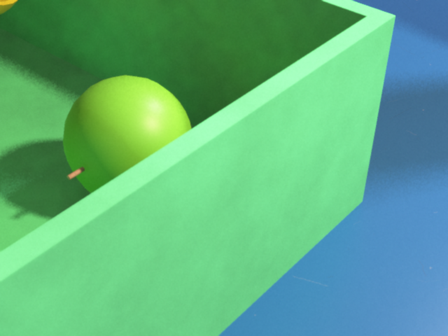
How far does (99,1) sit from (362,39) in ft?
0.71

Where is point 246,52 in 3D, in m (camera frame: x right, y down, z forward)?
(0.013, -0.067, 0.429)

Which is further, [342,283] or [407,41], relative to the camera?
[407,41]

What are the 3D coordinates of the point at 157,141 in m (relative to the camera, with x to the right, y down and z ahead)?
(-0.035, -0.014, 0.384)

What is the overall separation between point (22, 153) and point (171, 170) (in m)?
0.22

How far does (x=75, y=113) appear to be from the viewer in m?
0.39

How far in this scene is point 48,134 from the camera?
48.0cm

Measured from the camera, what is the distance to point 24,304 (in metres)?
0.23

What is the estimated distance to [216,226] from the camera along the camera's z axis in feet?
1.02

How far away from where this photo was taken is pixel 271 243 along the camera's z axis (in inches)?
14.22

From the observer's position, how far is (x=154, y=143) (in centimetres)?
38.3

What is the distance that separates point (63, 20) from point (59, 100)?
63 mm

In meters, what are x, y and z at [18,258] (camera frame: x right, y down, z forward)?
(-0.063, 0.028, 0.227)

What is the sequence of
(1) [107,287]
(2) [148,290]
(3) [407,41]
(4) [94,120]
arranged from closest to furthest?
1. (1) [107,287]
2. (2) [148,290]
3. (4) [94,120]
4. (3) [407,41]

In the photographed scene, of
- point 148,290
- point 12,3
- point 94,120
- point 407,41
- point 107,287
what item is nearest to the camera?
point 107,287

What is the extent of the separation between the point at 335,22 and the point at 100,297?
19.4cm

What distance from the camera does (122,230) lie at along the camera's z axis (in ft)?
0.84

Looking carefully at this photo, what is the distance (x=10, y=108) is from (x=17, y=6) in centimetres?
10.2

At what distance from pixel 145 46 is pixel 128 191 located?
249 mm

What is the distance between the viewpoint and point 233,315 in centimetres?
36.1

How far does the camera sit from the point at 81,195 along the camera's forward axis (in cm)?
43.2

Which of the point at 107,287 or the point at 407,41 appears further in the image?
the point at 407,41
